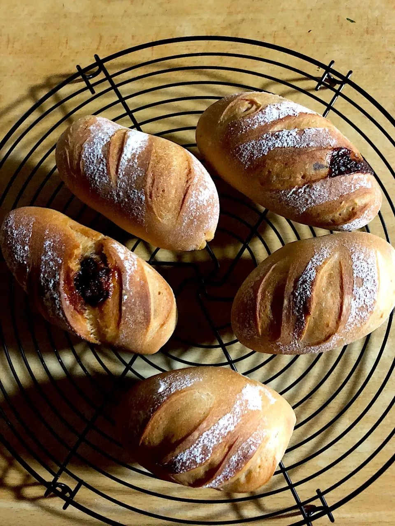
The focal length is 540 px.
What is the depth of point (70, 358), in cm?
41.8
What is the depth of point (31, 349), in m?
0.418
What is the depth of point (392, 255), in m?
0.375
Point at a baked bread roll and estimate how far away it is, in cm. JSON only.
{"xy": [289, 161], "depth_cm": 37.0}
